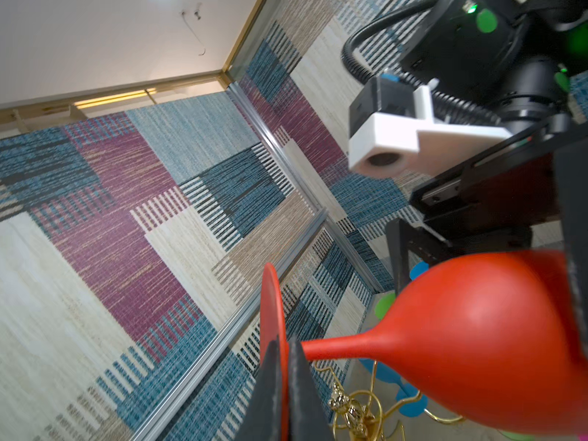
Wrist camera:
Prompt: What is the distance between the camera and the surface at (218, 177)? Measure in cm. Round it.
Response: It's roughly 74 centimeters from the lens.

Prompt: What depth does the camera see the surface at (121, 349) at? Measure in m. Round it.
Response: Approximately 0.47 meters.

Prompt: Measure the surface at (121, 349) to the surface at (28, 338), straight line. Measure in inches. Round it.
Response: Close to 5 inches.

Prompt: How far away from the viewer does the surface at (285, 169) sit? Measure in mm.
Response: 955 millimeters.

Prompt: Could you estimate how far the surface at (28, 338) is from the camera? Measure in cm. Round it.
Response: It's about 39 centimeters away.

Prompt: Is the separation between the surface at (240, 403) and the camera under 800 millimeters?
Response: Yes

